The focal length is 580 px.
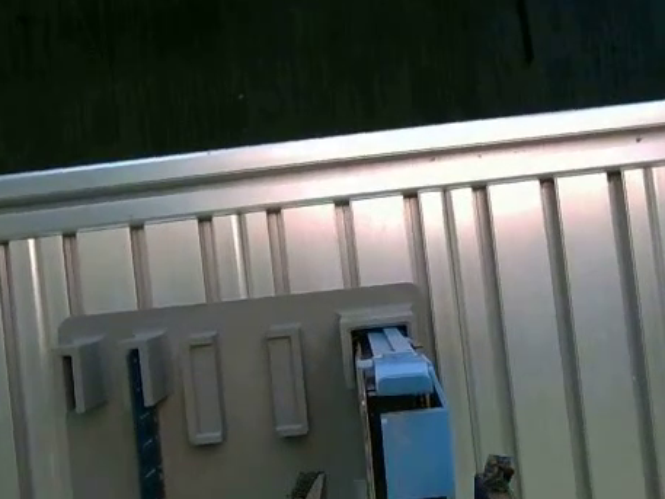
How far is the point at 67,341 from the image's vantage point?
32.6 centimetres

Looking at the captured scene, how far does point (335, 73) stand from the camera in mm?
1156

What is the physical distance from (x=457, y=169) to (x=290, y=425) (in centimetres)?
17.1

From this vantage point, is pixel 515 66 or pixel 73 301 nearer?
pixel 73 301

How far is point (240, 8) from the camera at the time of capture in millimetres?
1168

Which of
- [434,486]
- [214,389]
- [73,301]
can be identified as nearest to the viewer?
[434,486]

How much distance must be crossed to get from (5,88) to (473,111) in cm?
94.8

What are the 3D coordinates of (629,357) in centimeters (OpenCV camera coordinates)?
(17.1, 6.2, 32.0)

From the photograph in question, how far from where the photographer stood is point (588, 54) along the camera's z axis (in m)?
1.137

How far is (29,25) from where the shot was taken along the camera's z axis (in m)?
1.191

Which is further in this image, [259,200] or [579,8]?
[579,8]

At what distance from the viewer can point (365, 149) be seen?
12.98 inches

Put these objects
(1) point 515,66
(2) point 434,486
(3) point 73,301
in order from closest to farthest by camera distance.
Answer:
(2) point 434,486 < (3) point 73,301 < (1) point 515,66

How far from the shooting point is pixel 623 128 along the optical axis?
322mm

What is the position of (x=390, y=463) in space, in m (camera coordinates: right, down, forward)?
(0.017, 0.064, 0.170)

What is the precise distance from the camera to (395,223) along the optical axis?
1.077ft

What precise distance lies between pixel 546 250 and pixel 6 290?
311mm

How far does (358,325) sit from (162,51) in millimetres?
1051

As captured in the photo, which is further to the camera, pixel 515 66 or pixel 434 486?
pixel 515 66

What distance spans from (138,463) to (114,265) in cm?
11.0

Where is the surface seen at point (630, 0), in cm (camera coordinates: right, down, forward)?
(61.2, -51.1, 113.9)

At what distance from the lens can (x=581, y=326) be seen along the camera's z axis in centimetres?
32.1

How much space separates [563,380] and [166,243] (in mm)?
240
